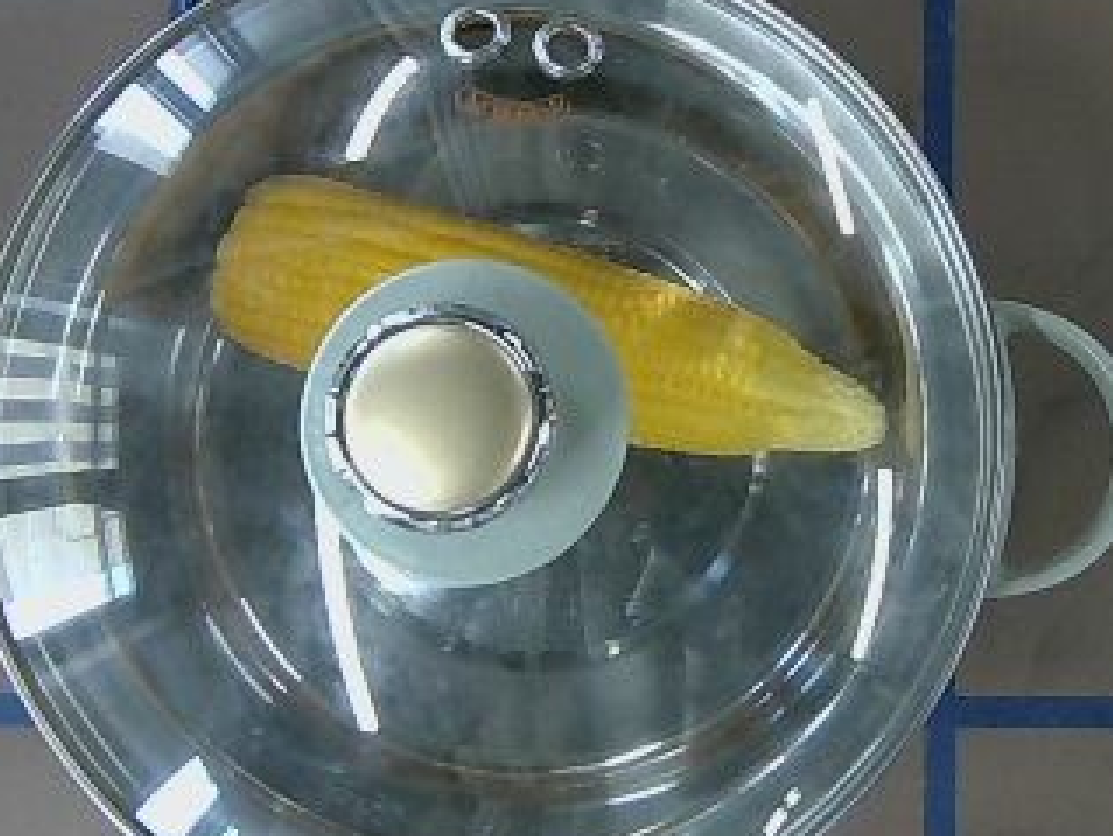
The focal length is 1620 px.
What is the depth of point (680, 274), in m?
0.471
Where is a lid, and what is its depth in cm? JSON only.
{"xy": [439, 414], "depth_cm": 31.7}
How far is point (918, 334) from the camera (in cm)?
39.0
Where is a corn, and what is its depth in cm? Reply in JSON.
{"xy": [666, 358], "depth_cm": 42.4}
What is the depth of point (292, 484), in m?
0.457
